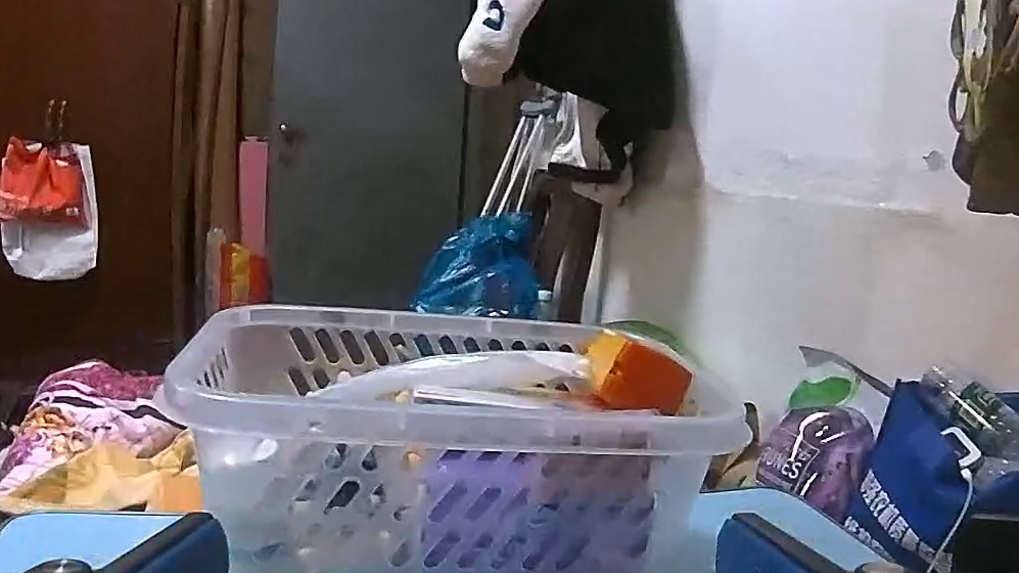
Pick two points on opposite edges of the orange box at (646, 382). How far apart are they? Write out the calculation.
Real span: about 6.0 cm
Edge pixels: (588, 359), (684, 398)
Span in pixels = sqrt((684 - 588)^2 + (398 - 359)^2) = 104 px
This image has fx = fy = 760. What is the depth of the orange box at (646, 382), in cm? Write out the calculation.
Depth = focal length * real span / span in pixels = 760 * 6.0 / 104 = 43.8 cm
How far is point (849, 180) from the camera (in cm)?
106.4
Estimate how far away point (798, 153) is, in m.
1.169
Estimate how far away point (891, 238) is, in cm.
98.4
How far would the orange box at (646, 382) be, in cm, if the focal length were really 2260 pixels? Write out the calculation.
Depth = focal length * real span / span in pixels = 2260 * 6.0 / 104 = 130.4 cm
